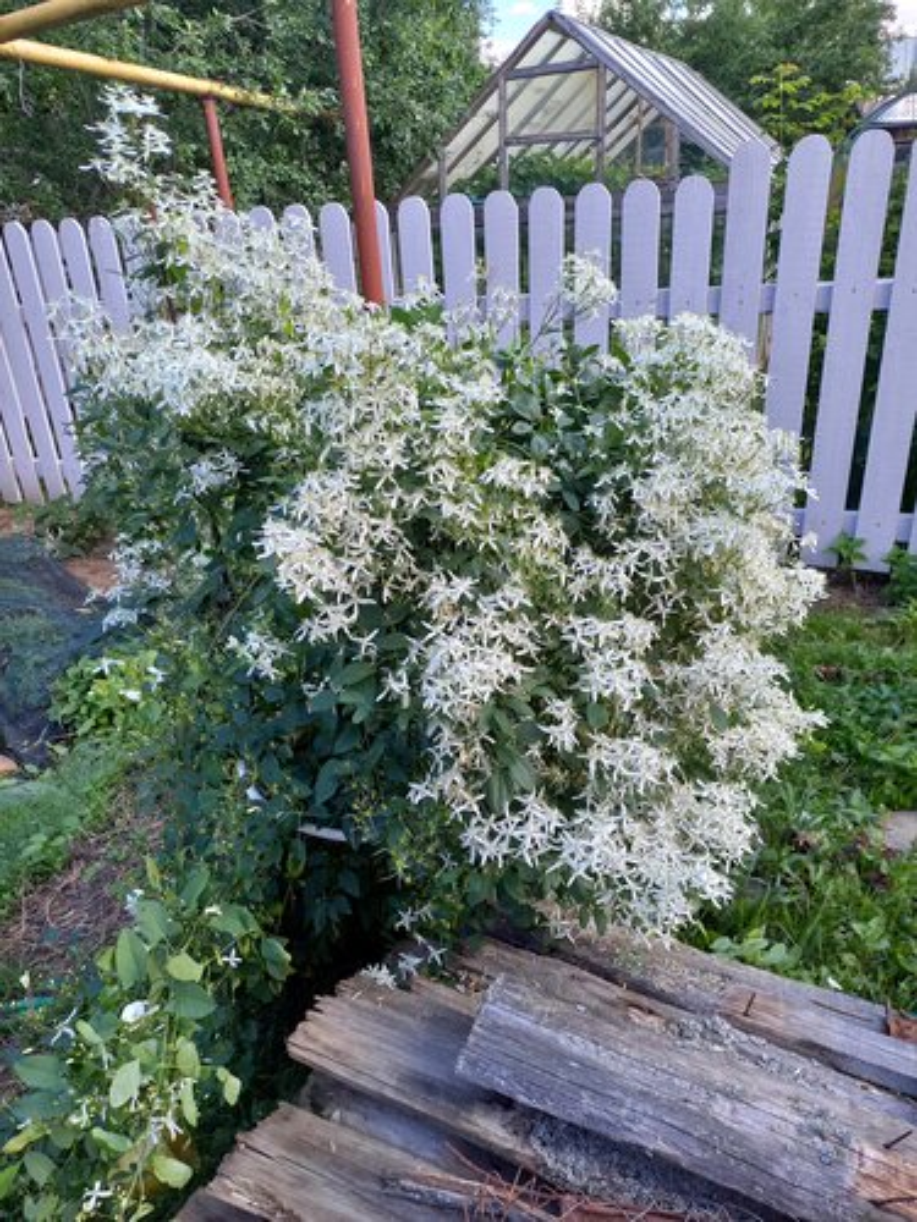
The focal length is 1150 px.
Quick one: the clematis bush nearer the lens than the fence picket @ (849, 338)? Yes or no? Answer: Yes
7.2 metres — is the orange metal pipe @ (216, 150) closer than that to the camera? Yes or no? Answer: Yes
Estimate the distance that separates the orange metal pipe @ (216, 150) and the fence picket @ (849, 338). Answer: 2.29 metres
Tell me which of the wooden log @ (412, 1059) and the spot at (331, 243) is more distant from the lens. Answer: The spot at (331, 243)
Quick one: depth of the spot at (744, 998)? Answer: 1.88 metres
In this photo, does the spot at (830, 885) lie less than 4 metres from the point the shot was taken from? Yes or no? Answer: Yes
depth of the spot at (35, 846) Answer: 2.79 metres
